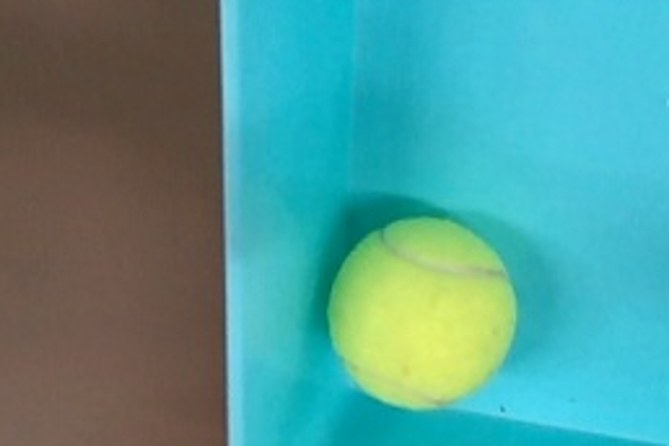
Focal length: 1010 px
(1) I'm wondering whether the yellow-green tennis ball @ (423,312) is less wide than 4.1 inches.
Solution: Yes.
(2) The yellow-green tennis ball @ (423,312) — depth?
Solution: Approximately 12.7 inches.
